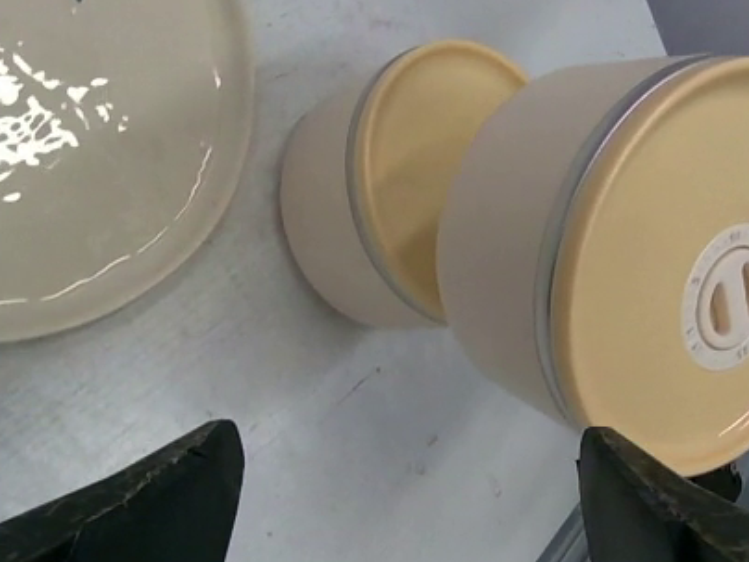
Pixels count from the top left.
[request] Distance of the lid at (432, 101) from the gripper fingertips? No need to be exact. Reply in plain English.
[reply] The gap is 7 inches.
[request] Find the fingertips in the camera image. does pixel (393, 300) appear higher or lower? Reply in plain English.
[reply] In the camera image, pixel (393, 300) appears higher than the fingertips.
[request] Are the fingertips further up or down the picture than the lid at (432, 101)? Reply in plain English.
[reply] In the picture, the fingertips appear further down.
